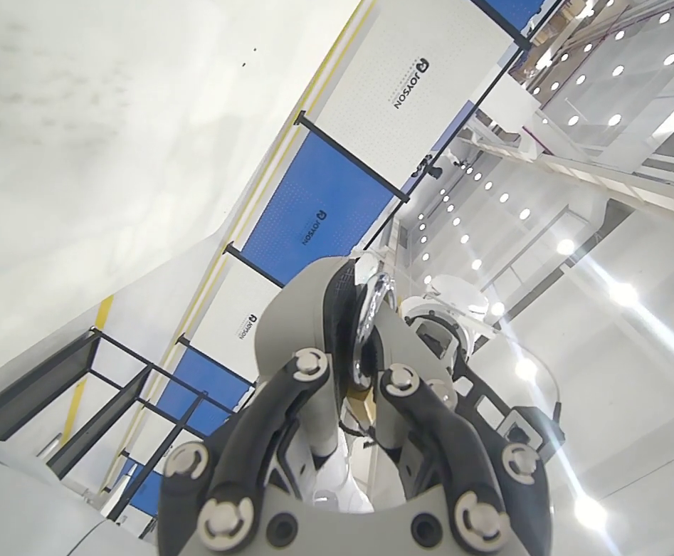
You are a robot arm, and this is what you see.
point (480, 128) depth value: 10.98 m.
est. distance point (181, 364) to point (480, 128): 11.07 m.
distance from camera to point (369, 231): 3.53 m.
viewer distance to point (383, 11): 2.60 m.
